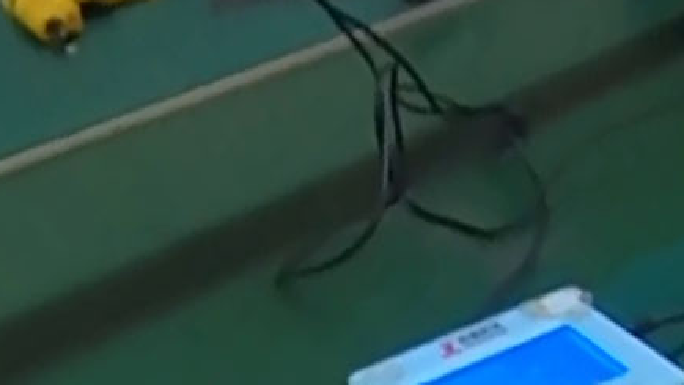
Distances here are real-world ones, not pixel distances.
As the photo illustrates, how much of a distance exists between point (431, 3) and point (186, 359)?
19.42 inches

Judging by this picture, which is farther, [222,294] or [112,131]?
[112,131]

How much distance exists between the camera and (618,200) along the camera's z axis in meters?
0.693

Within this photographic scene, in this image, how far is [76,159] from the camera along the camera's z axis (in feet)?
2.425

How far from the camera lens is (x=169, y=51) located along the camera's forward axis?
1114 mm

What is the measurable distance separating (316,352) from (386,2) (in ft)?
1.611

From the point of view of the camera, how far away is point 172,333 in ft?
2.061

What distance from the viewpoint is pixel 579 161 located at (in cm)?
71.7

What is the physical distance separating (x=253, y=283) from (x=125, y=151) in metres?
0.152

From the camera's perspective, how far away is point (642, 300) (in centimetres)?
66.2

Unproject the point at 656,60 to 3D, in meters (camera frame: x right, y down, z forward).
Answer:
(0.331, -0.140, 1.241)

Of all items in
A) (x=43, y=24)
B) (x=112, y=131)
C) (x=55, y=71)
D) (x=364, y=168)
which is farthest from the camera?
(x=55, y=71)

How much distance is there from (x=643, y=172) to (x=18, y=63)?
0.653 metres

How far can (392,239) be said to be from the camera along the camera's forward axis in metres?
0.663

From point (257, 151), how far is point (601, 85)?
658mm

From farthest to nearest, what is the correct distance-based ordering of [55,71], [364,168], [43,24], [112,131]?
[55,71] → [43,24] → [112,131] → [364,168]

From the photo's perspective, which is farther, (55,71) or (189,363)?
(55,71)

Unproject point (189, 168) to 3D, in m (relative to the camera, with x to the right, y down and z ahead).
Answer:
(-0.089, -0.014, 0.712)

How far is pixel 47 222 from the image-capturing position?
0.759 metres

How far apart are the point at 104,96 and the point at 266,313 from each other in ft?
1.828

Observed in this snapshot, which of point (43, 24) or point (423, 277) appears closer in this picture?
point (423, 277)

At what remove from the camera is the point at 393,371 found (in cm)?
43.6

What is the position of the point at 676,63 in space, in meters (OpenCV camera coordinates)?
(0.352, -0.136, 1.237)
